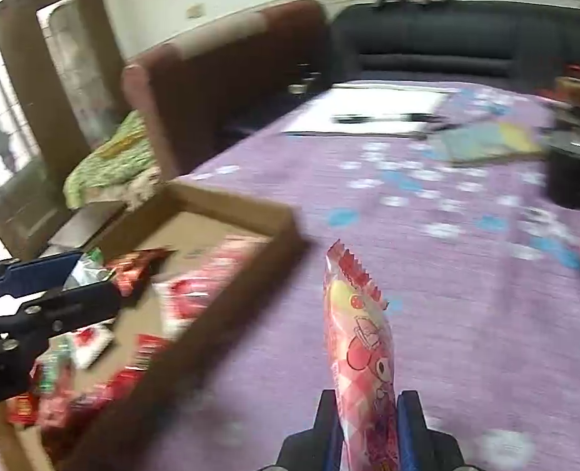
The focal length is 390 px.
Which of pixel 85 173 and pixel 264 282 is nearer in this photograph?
pixel 264 282

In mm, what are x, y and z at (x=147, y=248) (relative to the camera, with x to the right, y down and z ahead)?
(-157, 9, 400)

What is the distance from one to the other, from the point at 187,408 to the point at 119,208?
129.7 centimetres

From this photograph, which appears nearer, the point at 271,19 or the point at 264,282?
the point at 264,282

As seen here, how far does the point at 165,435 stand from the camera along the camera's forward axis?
216 mm

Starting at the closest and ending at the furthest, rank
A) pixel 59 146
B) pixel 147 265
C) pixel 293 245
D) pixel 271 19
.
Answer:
pixel 293 245 < pixel 147 265 < pixel 271 19 < pixel 59 146

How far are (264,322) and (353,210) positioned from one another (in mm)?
135

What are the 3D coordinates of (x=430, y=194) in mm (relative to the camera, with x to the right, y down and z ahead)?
(126, -40, 335)

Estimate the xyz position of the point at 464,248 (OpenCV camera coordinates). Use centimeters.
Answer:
(12.7, 0.8, 26.3)

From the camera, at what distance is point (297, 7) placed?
1599 mm

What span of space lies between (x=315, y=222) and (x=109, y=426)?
0.775ft

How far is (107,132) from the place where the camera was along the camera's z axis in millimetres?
3073

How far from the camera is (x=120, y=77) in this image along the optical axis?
117.90 inches

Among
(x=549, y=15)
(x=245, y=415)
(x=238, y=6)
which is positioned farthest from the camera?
(x=238, y=6)

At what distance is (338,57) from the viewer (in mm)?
1517

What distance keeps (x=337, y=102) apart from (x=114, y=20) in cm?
331.0

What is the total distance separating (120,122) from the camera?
315.1cm

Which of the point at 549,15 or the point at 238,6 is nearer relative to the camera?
the point at 549,15

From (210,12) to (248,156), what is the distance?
222.5 cm

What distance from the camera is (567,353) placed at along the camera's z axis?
171 millimetres

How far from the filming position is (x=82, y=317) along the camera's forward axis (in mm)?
162

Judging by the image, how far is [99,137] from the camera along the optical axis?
9.908 ft

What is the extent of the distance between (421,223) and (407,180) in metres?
0.076
